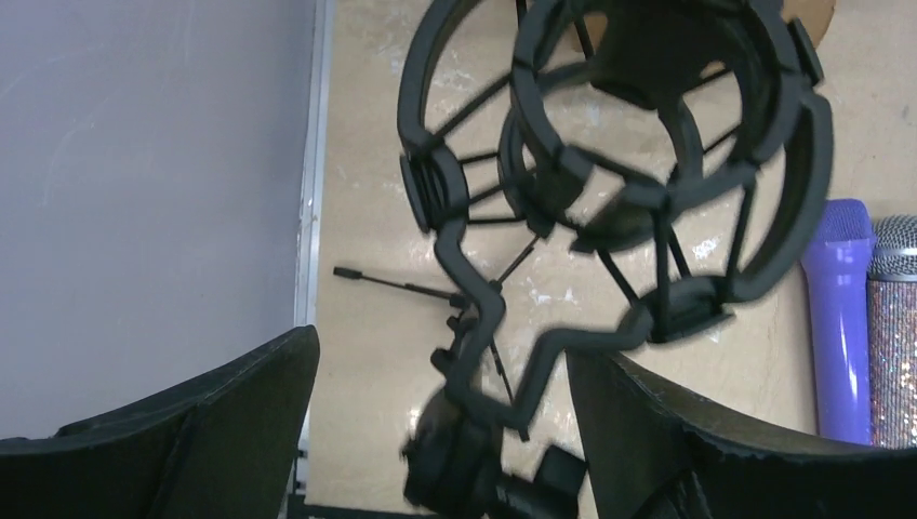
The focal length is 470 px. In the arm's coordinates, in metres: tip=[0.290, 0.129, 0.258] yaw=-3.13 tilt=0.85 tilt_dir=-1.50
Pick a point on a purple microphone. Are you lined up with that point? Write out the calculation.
Purple microphone: at (838, 253)
Where the gripper would land, going straight down: (471, 292)
Offset right in the image: about 0.271 m
Offset up in the image: about 0.034 m
Image right, in the arm's axes = (cos(yaw), sin(yaw)) = (cos(-3.13), sin(-3.13)) = (-1.000, -0.012)
Image up, in the arm's axes = (-sin(yaw), cos(yaw)) = (0.012, -1.000)
Move = offset right * image right + offset up * image up = 0.271 * (-1.000, -0.012) + 0.034 * (0.012, -1.000) = (-0.271, -0.037) m
Target = tip + move = (0.290, 0.129) + (-0.271, -0.037) = (0.019, 0.092) m
Distance to move = sqrt((-0.271)^2 + (-0.037)^2) = 0.274 m
Lined up (within 0.02 m)? 0.274 >= 0.02, so no
